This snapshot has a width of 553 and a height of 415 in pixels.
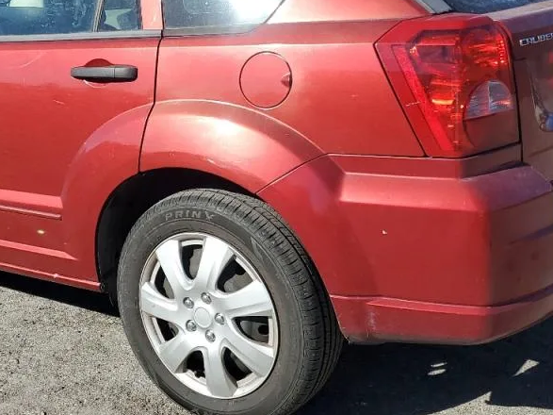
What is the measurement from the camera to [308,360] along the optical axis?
299 centimetres

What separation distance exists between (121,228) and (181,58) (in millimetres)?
686

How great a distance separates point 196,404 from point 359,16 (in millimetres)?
1347

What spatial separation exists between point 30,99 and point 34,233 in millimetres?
499

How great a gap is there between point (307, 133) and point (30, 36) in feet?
4.03

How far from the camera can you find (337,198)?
9.35 ft

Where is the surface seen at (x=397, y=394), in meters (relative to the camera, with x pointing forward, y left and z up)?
(3.48, -0.40, -0.63)

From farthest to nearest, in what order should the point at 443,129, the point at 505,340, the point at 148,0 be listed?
the point at 505,340, the point at 148,0, the point at 443,129

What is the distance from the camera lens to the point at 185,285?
10.3ft

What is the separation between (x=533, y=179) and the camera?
9.52ft

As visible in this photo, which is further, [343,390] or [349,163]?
[343,390]

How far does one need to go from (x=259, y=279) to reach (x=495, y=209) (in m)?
0.72

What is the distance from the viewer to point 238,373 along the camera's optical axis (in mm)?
3216

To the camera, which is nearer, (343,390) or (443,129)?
(443,129)

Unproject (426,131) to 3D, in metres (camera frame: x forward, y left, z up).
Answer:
(2.75, -0.41, 0.21)

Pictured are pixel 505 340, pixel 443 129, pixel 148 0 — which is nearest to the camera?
pixel 443 129

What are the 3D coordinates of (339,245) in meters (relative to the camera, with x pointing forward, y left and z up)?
(2.87, -0.18, -0.11)

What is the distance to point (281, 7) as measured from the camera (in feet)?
9.79

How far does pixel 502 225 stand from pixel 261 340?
0.82 metres

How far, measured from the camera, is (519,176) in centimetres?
287

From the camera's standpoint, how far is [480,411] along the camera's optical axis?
3395 millimetres

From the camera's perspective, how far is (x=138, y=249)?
10.6ft
